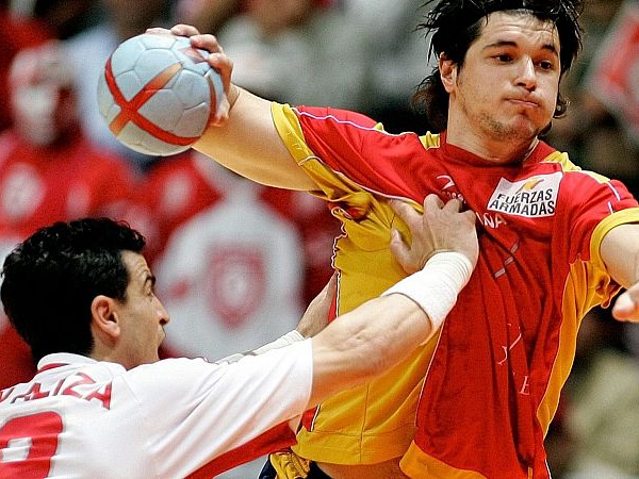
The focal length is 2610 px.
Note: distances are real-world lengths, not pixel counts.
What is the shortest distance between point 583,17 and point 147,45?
9.46m

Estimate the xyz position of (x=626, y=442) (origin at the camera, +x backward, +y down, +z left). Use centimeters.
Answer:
(-1669, 130, -196)

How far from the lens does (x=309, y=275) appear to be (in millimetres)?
17532

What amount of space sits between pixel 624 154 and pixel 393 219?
358 inches

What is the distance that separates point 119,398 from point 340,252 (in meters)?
1.18

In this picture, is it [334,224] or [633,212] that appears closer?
[633,212]

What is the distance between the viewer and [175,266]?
1796 centimetres

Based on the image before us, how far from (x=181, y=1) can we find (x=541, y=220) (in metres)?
11.2

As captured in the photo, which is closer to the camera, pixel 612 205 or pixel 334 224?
pixel 612 205

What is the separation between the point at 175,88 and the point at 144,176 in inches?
428

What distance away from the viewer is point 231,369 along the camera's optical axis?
27.9 feet

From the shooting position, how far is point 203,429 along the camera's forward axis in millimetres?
8417

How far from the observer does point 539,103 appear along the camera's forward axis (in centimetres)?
864

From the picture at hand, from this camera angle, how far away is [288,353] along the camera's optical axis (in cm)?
842

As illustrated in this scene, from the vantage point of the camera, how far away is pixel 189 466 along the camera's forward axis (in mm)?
8449

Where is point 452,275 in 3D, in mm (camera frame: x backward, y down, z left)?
(-8208, 112, -417)

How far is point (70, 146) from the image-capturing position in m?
19.2

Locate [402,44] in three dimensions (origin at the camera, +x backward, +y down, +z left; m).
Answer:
(-17.92, -1.34, -0.57)

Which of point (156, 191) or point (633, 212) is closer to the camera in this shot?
point (633, 212)

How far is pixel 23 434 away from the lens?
8.43m

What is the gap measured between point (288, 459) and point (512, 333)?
1280 mm
